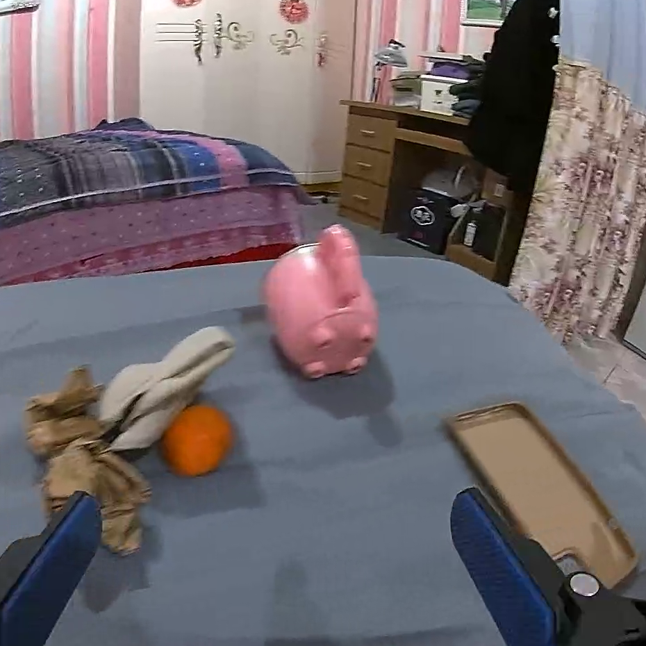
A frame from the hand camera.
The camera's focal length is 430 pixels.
Of the pink piggy bank and the small orange fruit at (198, 439), which is physically wider? The pink piggy bank.
The pink piggy bank stays put; if you carried the small orange fruit at (198, 439) there, would you move it right or left across the image? Right.
Which way, up or down in the image, would the small orange fruit at (198, 439) have to slide to end up at the pink piggy bank? Up.
